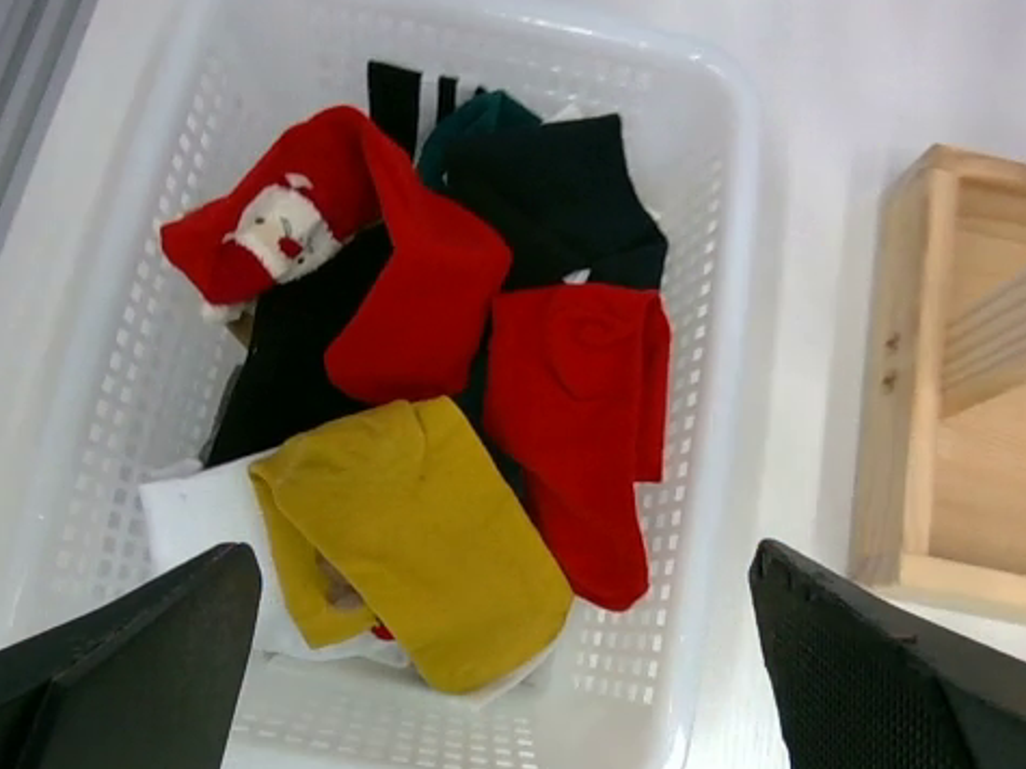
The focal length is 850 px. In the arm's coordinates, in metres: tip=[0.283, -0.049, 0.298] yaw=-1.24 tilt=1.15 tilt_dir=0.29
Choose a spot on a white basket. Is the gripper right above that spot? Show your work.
White basket: at (577, 750)
Where the gripper would land: (450, 638)
Offset right in the picture ≈ 0.054 m
Offset up in the picture ≈ -0.045 m
Picture right, in the arm's axes = (cos(yaw), sin(yaw)) = (cos(-1.24), sin(-1.24)) = (0.325, -0.946)
Picture up, in the arm's axes = (-sin(yaw), cos(yaw)) = (0.946, 0.325)
Move = offset right · picture right + offset up · picture up = 0.054 · (0.325, -0.946) + (-0.045) · (0.946, 0.325) = (-0.025, -0.066) m
Goal = tip + move = (0.283, -0.049) + (-0.025, -0.066) = (0.258, -0.115) m
Length of the move = √((-0.025)² + (-0.066)²) = 0.071 m
Lined up (within 0.02 m)? 0.071 ≥ 0.02, so no
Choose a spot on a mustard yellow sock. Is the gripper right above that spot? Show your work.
Mustard yellow sock: at (396, 491)
Where the gripper would land: (450, 638)
Offset right in the picture ≈ -0.024 m
Offset up in the picture ≈ 0.055 m
Picture right, in the arm's axes = (cos(yaw), sin(yaw)) = (cos(-1.24), sin(-1.24)) = (0.325, -0.946)
Picture up, in the arm's axes = (-sin(yaw), cos(yaw)) = (0.946, 0.325)
Move = offset right · picture right + offset up · picture up = -0.024 · (0.325, -0.946) + 0.055 · (0.946, 0.325) = (0.044, 0.041) m
Goal = tip + move = (0.283, -0.049) + (0.044, 0.041) = (0.327, -0.008) m
Length of the move = √(0.044² + 0.041²) = 0.060 m
Lined up (within 0.02 m)? 0.060 ≥ 0.02, so no
